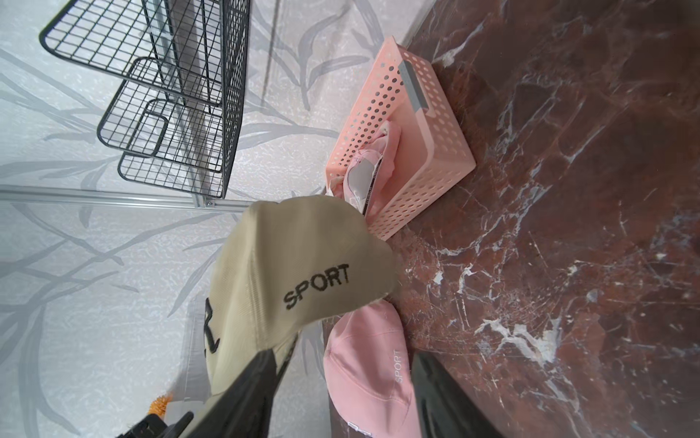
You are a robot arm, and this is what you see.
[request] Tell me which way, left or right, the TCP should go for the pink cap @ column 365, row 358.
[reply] right
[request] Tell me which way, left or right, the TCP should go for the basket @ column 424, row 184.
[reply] right
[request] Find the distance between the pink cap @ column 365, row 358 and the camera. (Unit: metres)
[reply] approximately 0.391 m
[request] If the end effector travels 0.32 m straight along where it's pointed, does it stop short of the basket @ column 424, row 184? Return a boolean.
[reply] false
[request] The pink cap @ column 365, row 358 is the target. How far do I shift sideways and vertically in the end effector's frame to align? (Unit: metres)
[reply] 0.036 m right, 0.269 m down
